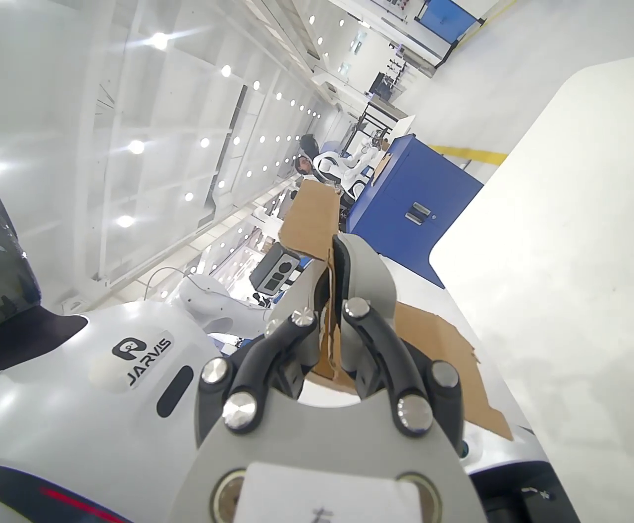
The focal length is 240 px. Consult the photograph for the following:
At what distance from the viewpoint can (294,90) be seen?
21.256ft

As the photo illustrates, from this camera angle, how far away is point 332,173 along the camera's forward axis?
87.41 inches

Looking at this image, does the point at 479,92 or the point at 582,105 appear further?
the point at 479,92

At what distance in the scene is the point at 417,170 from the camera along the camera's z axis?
124.0 centimetres

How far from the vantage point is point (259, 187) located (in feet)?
21.926

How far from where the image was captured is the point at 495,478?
0.548 m

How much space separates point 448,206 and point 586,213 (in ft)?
3.108

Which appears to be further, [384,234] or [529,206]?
[384,234]

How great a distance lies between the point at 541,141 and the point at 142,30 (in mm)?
4456

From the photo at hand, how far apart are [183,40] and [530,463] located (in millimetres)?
5341

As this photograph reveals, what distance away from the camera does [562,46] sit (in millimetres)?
1717

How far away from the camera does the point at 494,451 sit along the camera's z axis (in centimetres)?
58.2

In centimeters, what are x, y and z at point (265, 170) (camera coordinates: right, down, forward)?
(-175.8, -229.2, 666.4)

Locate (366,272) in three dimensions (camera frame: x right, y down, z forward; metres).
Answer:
(0.017, 0.009, 0.103)

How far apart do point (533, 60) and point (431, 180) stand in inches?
79.77

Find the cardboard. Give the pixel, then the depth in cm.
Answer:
(312, 218), 13.5 cm

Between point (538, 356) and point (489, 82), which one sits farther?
point (489, 82)

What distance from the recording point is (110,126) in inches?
112.52
